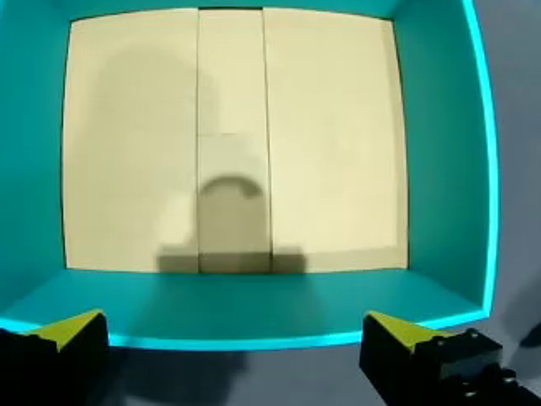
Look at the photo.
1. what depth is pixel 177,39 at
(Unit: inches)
12.5in
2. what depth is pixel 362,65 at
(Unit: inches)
13.3in
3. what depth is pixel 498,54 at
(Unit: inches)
14.0in
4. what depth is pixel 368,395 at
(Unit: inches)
14.2in
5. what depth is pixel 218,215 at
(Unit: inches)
13.0in
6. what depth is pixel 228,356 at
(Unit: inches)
13.5in
